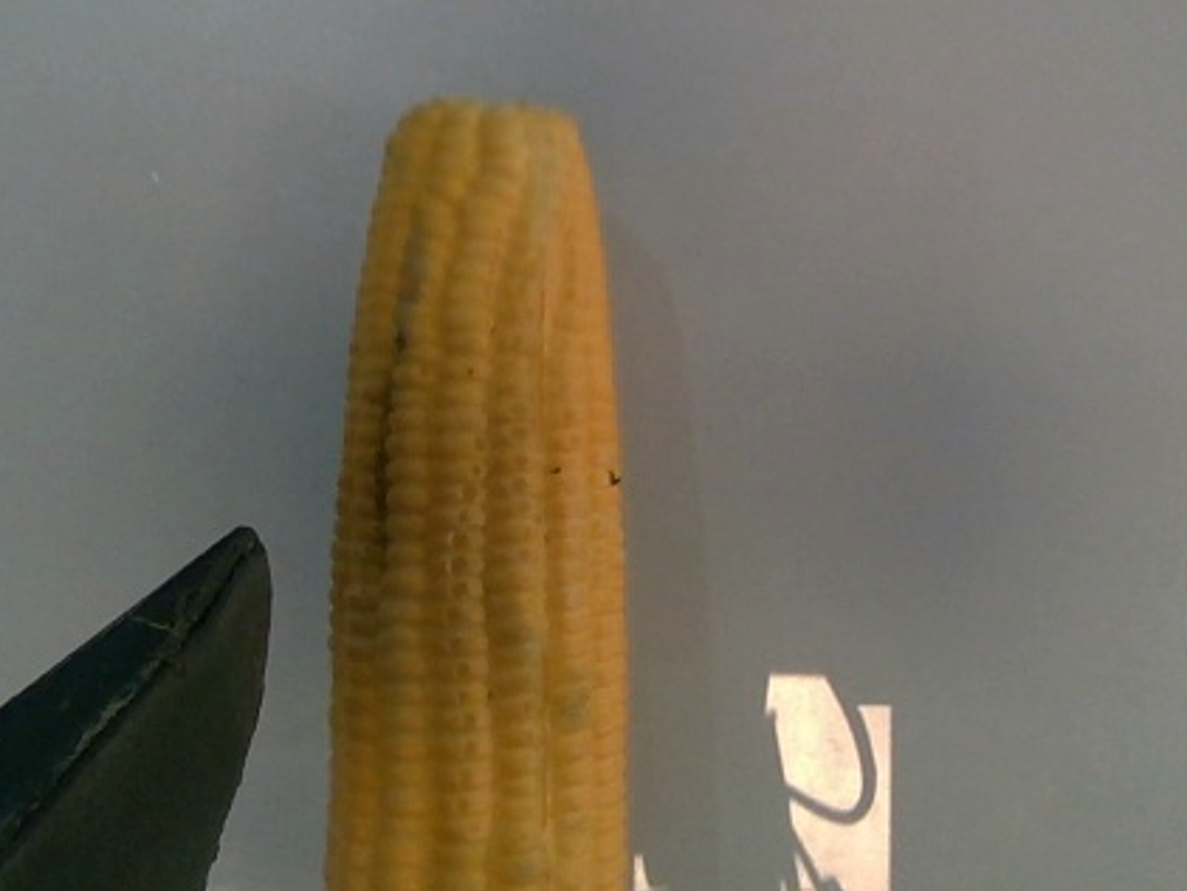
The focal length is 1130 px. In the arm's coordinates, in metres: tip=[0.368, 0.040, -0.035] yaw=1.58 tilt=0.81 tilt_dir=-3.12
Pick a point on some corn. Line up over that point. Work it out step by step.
Corn: at (475, 596)
Going straight down, the gripper lands at: (684, 621)
Error right in the image ≈ -0.034 m
Error up in the image ≈ 0.002 m
Image right, in the arm's axes = (cos(yaw), sin(yaw)) = (cos(1.58), sin(1.58)) = (-0.009, 1.000)
Image up, in the arm's axes = (-sin(yaw), cos(yaw)) = (-1.000, -0.009)
Move = error right * image right + error up * image up = -0.034 * (-0.009, 1.000) + 0.002 * (-1.000, -0.009) = (-0.002, -0.034) m
New position = tip + move = (0.368, 0.040) + (-0.002, -0.034) = (0.366, 0.006) m
Distance to move = sqrt((-0.002)^2 + (-0.034)^2) = 0.034 m
Lined up before the move (within 0.02 m)? 0.034 >= 0.02, so no
